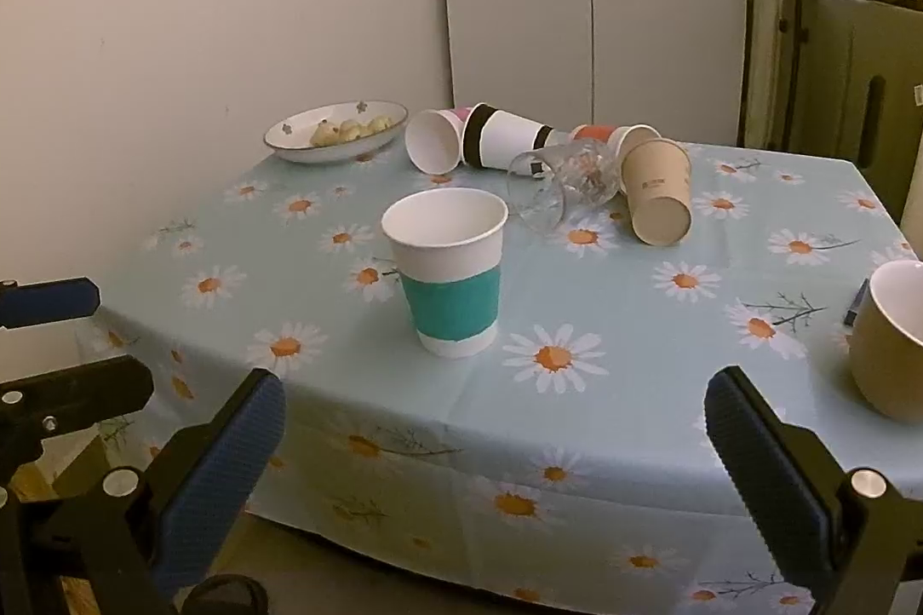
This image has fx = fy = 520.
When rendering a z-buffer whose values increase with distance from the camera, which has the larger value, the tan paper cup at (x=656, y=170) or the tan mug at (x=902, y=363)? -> the tan paper cup
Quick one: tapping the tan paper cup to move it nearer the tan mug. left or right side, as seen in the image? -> left
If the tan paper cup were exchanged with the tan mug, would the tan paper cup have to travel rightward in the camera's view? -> yes
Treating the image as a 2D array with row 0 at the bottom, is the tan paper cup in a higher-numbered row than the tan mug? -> yes
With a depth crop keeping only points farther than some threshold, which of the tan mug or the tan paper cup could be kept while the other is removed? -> the tan paper cup
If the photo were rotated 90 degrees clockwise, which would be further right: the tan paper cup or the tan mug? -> the tan paper cup
